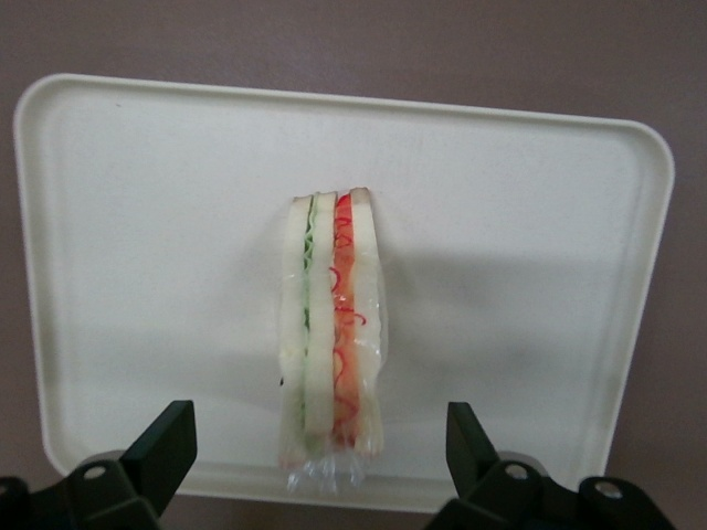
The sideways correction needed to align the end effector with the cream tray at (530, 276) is 12.2 centimetres to the right.
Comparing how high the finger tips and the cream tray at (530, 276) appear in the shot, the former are lower.
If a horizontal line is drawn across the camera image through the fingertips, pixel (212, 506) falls below it.
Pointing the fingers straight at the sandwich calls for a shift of 0.0 centimetres to the right and 1.7 centimetres up.
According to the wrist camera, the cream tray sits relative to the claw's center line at 3.1 centimetres up.
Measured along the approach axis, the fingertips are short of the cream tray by 11.0 centimetres.
